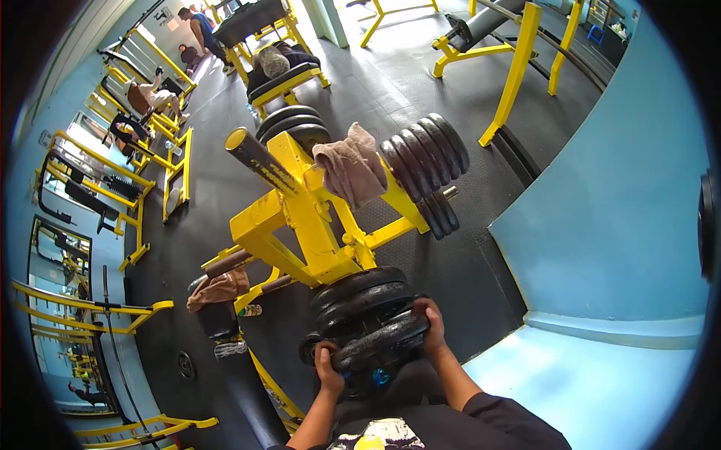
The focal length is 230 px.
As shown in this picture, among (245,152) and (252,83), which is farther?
(252,83)

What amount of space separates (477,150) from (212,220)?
2424 mm

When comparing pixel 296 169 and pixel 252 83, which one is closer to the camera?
pixel 296 169

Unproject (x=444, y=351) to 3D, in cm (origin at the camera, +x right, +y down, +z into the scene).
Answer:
(18.1, 27.2, 43.2)

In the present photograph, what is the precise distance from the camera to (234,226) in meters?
0.49

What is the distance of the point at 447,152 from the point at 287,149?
38.6cm

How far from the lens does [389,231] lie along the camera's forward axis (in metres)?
1.10

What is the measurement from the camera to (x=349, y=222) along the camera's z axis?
46.64 inches

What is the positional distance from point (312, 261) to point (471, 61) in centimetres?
207.4

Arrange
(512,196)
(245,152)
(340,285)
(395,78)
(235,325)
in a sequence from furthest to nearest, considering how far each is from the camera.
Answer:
(395,78), (512,196), (235,325), (340,285), (245,152)

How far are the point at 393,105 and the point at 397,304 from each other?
5.336 ft

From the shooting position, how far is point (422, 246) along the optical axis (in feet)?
4.49

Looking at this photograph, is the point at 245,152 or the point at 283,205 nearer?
the point at 245,152

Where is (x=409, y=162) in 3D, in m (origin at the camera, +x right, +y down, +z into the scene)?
(0.114, -0.157, 0.532)

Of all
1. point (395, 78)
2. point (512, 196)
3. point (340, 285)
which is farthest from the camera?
point (395, 78)

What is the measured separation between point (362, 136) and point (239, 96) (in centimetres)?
255.1

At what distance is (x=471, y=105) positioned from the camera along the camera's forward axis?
61.12 inches

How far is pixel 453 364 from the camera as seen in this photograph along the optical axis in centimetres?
42.2

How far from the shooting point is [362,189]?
46.4cm

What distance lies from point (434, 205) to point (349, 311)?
0.63 metres

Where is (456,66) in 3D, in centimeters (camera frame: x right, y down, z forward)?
(81.8, -139.9, 152.9)

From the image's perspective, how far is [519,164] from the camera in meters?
1.29

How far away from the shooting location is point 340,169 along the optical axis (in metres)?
0.44
